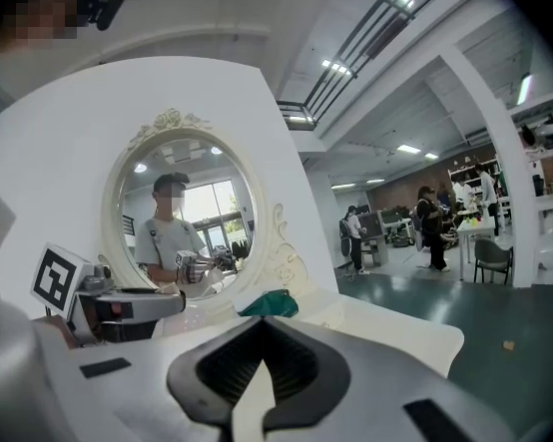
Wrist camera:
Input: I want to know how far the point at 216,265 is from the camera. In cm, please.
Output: Estimated at 40.9 centimeters.
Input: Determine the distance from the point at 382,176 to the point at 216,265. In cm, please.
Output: Best guess: 542.1 centimeters.
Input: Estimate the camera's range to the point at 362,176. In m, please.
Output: That's 4.288 meters.
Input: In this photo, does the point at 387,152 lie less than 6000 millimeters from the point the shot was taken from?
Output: Yes
